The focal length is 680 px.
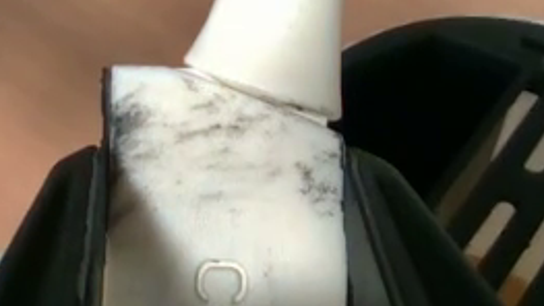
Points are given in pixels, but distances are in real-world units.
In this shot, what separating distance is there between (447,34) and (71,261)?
22.3 cm

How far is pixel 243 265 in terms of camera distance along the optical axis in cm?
13.2

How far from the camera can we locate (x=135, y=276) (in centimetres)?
13.0

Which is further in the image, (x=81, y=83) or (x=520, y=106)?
(x=81, y=83)

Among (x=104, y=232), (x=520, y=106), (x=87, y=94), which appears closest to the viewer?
(x=104, y=232)

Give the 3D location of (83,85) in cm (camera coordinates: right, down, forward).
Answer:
(-17.2, -6.1, 59.6)

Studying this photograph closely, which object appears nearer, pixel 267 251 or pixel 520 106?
pixel 267 251

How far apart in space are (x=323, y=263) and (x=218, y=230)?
2.2cm

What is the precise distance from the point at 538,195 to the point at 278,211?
0.142 m

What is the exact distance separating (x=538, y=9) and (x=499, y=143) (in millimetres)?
388

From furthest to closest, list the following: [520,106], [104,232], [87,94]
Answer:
1. [87,94]
2. [520,106]
3. [104,232]

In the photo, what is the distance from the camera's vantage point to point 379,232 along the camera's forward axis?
11.6cm

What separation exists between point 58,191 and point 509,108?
20.1 centimetres

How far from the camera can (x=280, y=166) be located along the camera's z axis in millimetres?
139

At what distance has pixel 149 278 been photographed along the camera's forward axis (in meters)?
0.130

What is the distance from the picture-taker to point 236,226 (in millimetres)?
134

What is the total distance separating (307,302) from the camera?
13.2cm

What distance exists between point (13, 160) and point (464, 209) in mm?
412

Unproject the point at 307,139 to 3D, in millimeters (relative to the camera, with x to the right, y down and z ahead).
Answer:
(7, -3, 141)

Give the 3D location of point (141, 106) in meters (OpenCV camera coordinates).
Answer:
(-0.028, -0.010, 0.139)

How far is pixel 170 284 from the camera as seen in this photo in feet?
0.427

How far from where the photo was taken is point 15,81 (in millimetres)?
610
